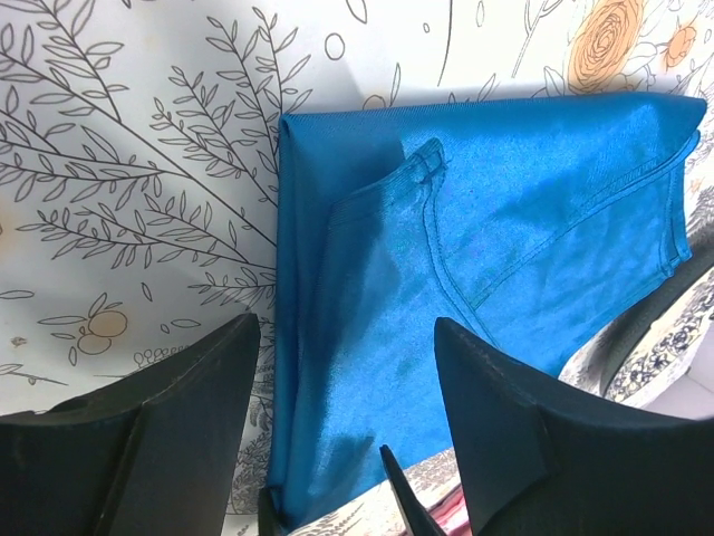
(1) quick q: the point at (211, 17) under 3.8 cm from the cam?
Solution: no
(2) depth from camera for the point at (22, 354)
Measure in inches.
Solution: That's 5 in.
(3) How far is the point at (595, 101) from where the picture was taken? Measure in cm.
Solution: Looks like 16 cm.
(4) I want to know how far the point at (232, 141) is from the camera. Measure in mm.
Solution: Maybe 111 mm.
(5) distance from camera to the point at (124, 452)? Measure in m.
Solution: Estimated at 0.06 m.
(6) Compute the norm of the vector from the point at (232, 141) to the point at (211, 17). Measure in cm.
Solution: About 3 cm, straight-line.
